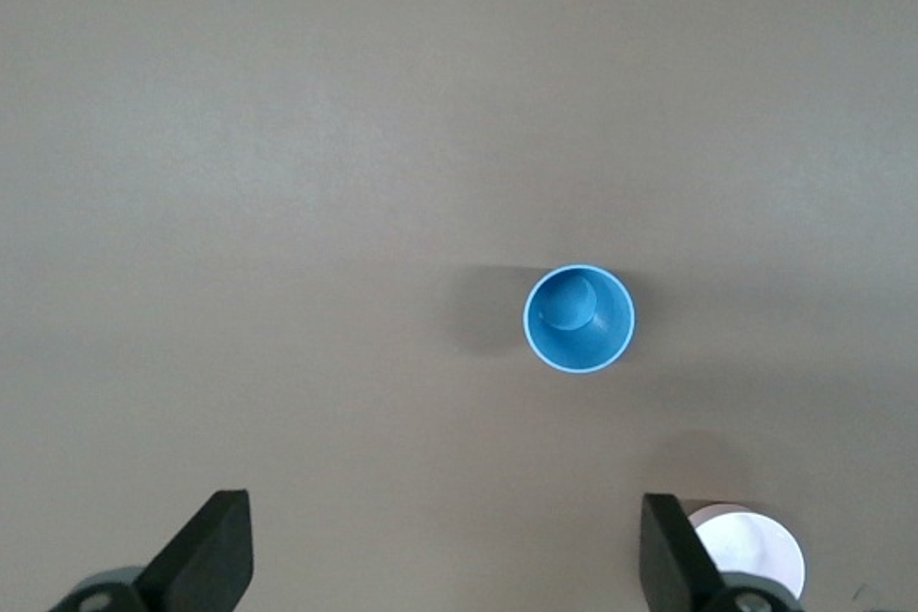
How far sideways must you move the gripper to be aligned with the cup near (578,310)? Tell me briefly. It comes to 9.2 cm right.
